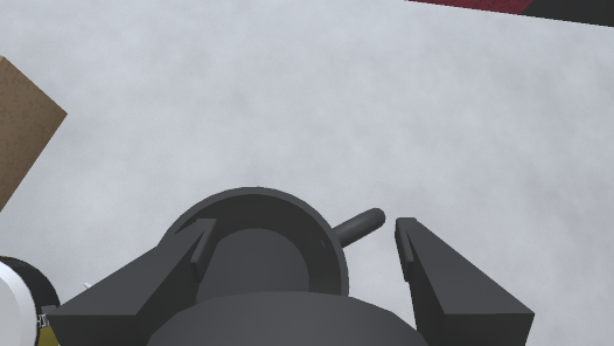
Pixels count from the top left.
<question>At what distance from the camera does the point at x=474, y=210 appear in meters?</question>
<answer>The distance from the camera to the point at x=474, y=210 comes out to 0.273 metres.</answer>
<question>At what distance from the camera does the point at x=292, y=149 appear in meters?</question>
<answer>The distance from the camera to the point at x=292, y=149 comes out to 0.269 metres.</answer>
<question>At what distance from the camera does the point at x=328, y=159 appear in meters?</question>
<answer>The distance from the camera to the point at x=328, y=159 comes out to 0.270 metres.</answer>
